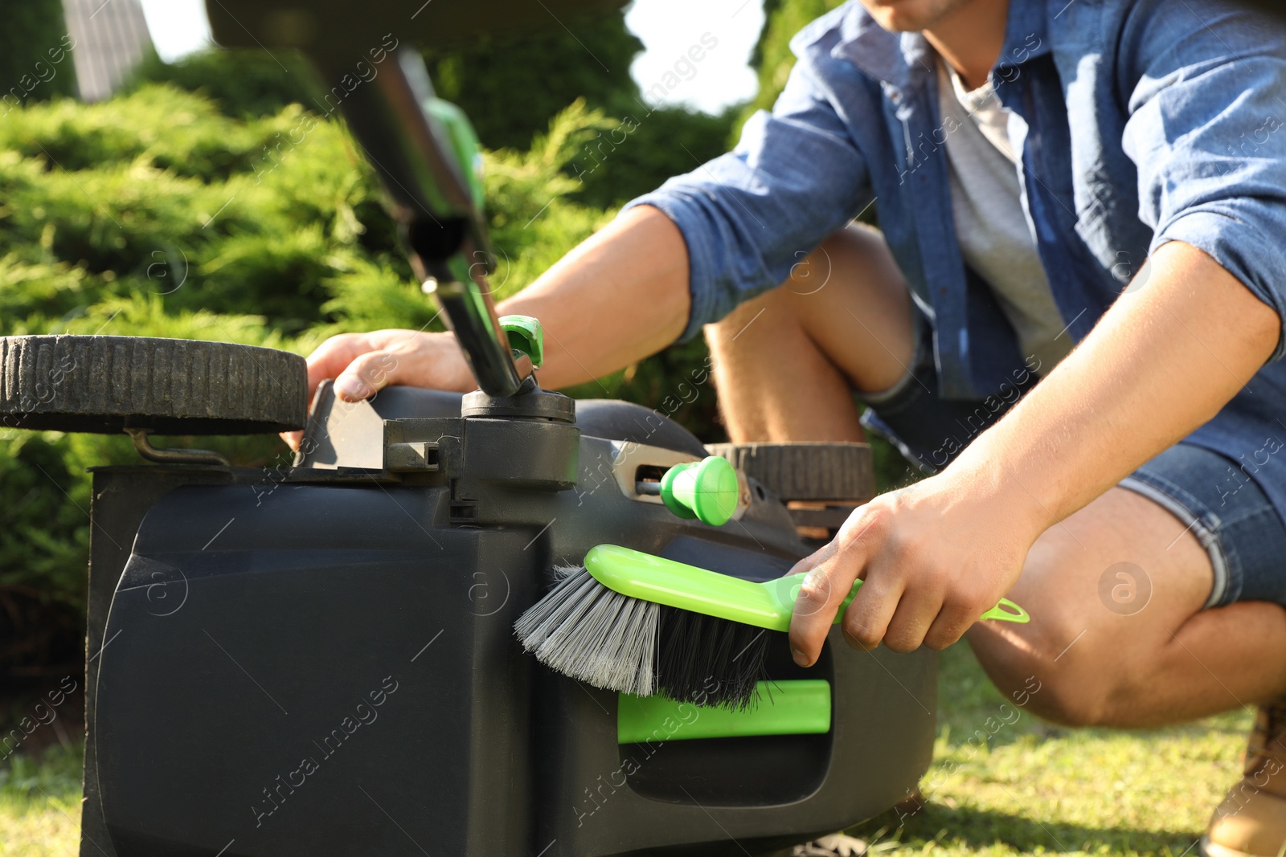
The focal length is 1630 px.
Between the spot at (x=1097, y=160) and the spot at (x=438, y=514), what's closest to the camera? Reply in plain English.
=> The spot at (x=438, y=514) is in front.
At what distance from the camera does the cleaning brush appear? Reply in plain English.
=> Close to 91.0 cm.
Along the viewing direction, how far away is the spot at (x=447, y=537)? Reply in plain English.
=> Somewhere near 88.0 cm.
